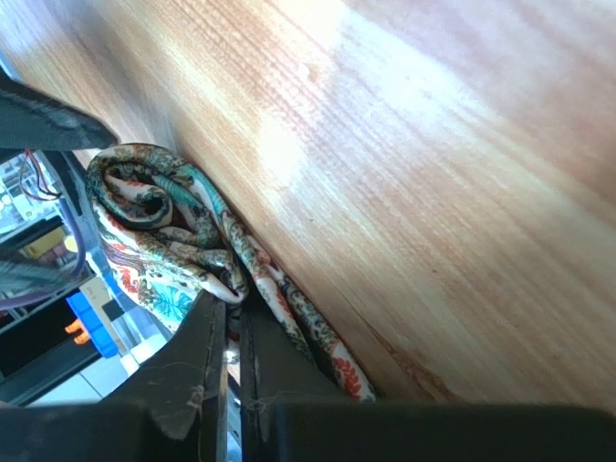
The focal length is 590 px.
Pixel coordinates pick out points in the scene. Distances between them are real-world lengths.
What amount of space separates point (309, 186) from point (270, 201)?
0.02m

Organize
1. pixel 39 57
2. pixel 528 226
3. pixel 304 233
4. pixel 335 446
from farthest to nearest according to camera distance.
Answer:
pixel 39 57 → pixel 304 233 → pixel 528 226 → pixel 335 446

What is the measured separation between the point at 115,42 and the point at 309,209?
7.7 centimetres

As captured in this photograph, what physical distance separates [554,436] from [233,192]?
0.10 meters

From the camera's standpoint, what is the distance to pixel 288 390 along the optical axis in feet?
0.28

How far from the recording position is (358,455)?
0.107 ft

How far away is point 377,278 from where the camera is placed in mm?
92

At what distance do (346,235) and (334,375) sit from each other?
0.122 feet

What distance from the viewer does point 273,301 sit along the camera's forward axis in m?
0.12

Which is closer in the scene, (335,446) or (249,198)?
(335,446)

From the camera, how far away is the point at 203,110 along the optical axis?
0.12m

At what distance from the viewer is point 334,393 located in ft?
0.28

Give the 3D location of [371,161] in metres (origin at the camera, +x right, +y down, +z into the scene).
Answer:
(0.008, -0.009, 0.075)

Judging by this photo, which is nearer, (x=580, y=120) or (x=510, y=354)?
(x=580, y=120)

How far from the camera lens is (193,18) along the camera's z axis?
95 millimetres

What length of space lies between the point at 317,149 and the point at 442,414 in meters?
0.06

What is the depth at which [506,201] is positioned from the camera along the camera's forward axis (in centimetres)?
5.9

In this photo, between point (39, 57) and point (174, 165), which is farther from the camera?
point (39, 57)

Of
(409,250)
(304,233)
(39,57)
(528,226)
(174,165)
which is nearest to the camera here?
(528,226)

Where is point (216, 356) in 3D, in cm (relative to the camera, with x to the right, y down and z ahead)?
(-1.6, 2.1, 9.9)

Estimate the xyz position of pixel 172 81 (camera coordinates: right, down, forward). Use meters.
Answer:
(-0.029, -0.031, 0.121)

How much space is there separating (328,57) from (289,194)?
36mm

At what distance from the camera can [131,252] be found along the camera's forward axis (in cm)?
13.3
